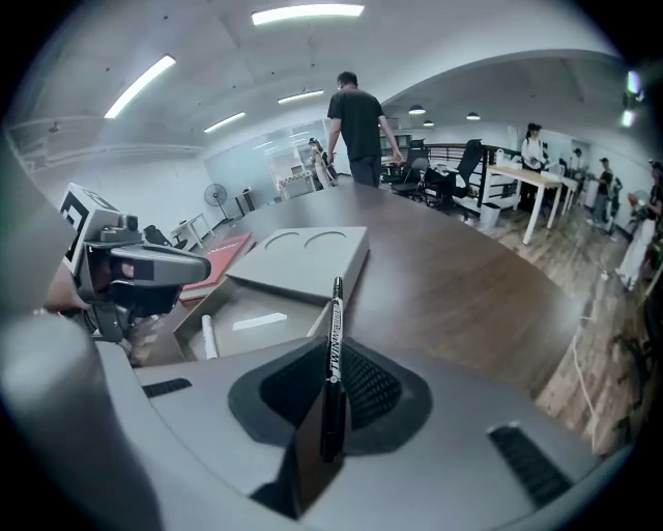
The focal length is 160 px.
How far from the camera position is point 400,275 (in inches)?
9.69

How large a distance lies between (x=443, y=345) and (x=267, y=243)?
1.187 feet

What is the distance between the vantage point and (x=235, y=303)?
0.852 feet

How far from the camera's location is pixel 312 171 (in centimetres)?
431.3

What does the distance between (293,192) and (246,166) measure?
1901mm

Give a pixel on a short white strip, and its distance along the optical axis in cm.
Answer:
[260, 323], 21.4 cm

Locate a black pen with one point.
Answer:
(334, 323)

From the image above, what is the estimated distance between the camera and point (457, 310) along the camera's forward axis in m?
0.170

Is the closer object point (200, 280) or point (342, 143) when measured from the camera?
point (200, 280)

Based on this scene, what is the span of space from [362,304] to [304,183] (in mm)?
5252

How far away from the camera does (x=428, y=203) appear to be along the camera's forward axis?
205.6cm

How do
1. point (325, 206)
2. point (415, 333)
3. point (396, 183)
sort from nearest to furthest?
point (415, 333), point (325, 206), point (396, 183)

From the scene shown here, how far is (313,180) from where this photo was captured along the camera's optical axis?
4.483 metres

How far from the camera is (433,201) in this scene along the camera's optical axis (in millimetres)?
2040

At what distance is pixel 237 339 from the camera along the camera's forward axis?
7.69 inches

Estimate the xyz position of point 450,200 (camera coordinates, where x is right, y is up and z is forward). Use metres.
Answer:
(1.698, 0.915, 1.899)

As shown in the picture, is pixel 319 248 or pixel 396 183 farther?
pixel 396 183

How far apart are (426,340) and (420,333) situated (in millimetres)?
11

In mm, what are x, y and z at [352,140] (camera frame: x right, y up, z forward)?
(165, 1103, 1193)
